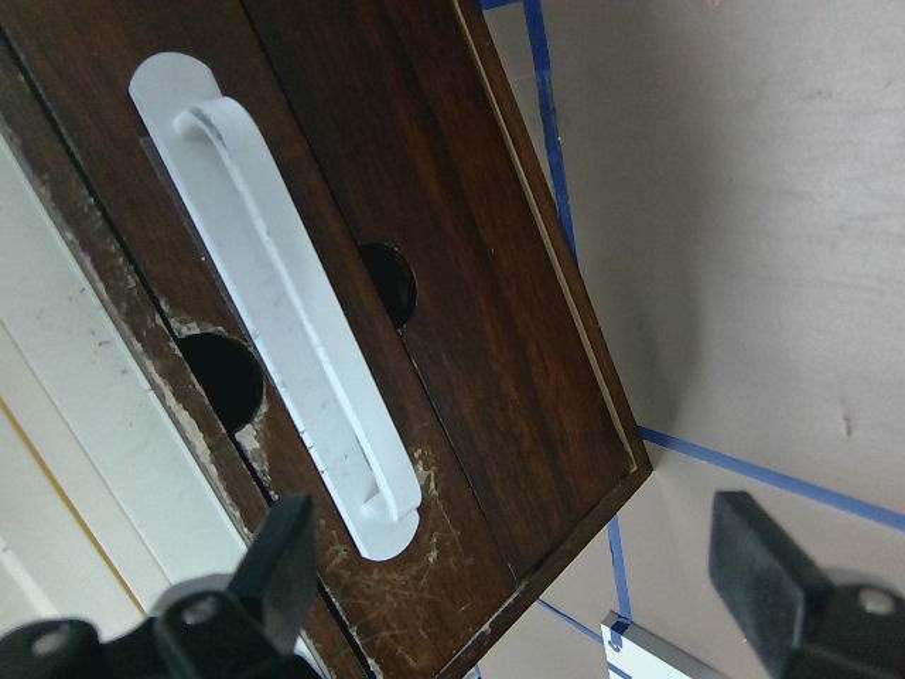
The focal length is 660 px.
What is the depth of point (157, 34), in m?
0.224
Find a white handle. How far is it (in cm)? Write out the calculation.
Position in the image: (289, 354)
Opposite edges: (165, 53), (408, 545)
Apparent size = √((408 - 165)² + (545 - 53)²) = 549 px
True size ≈ 20.3 cm
Depth = focal length × true size / apparent size = 660 × 20.3 / 549 = 24.4 cm
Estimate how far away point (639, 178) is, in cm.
29.4
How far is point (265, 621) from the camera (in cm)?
10.9
